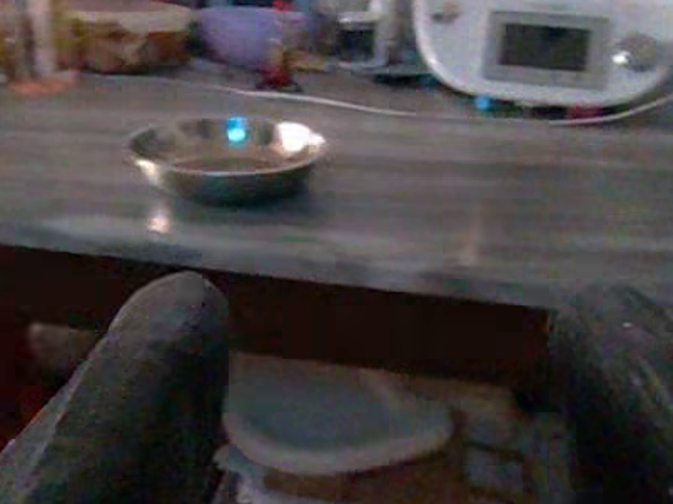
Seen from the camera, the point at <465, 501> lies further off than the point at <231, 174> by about 38.4 centimeters.
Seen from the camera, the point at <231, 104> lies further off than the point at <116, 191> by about 22.4 centimeters.
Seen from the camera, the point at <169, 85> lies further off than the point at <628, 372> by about 64.2 centimeters.
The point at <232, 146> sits 49.7 centimeters from the camera.
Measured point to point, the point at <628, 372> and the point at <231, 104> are 62.2 centimeters apart.
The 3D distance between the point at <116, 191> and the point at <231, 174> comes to 8.9 centimeters.
